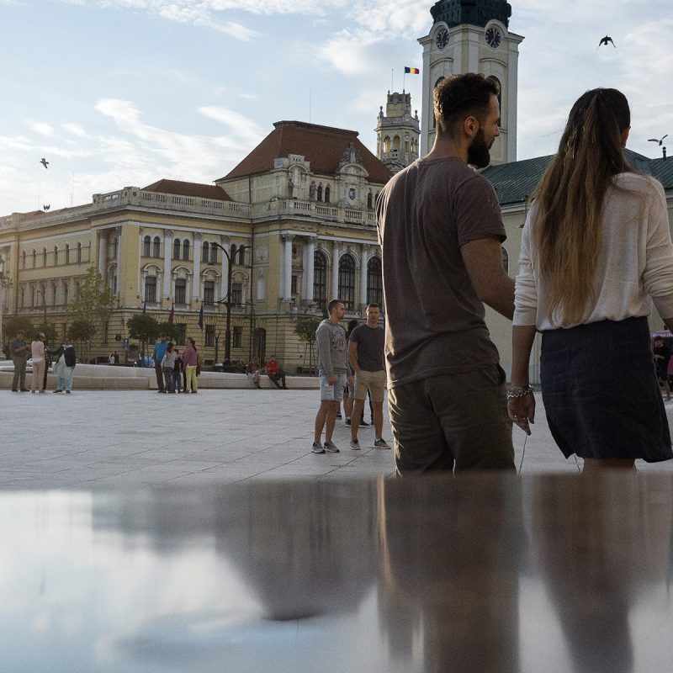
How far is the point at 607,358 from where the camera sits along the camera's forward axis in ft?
7.70

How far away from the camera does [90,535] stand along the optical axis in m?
0.60

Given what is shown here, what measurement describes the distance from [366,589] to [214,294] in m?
73.1

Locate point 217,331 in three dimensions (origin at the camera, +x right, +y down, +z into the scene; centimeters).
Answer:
(-845, -33, 7225)

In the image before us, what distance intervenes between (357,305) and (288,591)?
7577cm

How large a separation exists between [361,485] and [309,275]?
71.9 m

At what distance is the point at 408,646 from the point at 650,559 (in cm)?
20

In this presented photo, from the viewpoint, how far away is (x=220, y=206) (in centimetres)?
7306

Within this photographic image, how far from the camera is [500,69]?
5784cm

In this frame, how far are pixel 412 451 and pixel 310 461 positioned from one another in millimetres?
6827

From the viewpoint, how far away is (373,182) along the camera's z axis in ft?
256

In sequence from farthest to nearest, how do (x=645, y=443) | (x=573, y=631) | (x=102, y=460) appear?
(x=102, y=460) → (x=645, y=443) → (x=573, y=631)

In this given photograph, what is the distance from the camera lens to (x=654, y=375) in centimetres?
236

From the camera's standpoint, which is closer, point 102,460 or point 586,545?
point 586,545

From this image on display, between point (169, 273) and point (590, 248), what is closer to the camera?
point (590, 248)

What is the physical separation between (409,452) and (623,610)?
2.08 m

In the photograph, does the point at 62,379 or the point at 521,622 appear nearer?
the point at 521,622

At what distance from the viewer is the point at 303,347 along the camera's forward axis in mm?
71438

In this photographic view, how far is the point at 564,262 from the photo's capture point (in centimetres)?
246

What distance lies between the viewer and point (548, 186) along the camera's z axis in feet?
8.45

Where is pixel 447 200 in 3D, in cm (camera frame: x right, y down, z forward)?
(29, -35, 263)

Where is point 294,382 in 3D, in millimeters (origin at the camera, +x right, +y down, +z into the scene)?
(-1512, 1665, 36969)

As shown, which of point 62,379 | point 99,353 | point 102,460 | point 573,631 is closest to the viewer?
point 573,631
